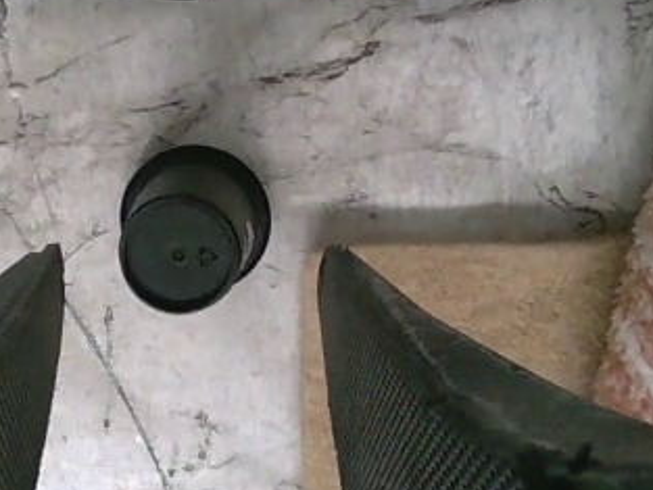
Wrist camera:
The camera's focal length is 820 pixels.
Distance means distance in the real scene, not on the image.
Query: Measure the spot at pixel (608, 276) to the spot at pixel (142, 484), straight line.
Result: ~13.2 cm
Query: Estimate how far from the lens the spot at pixel (142, 484) is.
Result: It's about 22.3 cm away.
Query: Which one is closer to the lens, the spot at pixel (326, 322) or the spot at pixel (368, 67), in this image?
Result: The spot at pixel (326, 322) is the nearer one.
Query: The spot at pixel (608, 276) is how far from the camera?
Result: Maybe 21.3 cm.
Query: Give me the depth of the spot at pixel (128, 386).
Result: Roughly 21.6 cm.
Query: distance camera the spot at pixel (608, 332)
Result: Approximately 21.5 cm.
Query: Would you say the spot at pixel (332, 347) lies more than 7 cm from where the camera is? (Y/N)
Result: Y
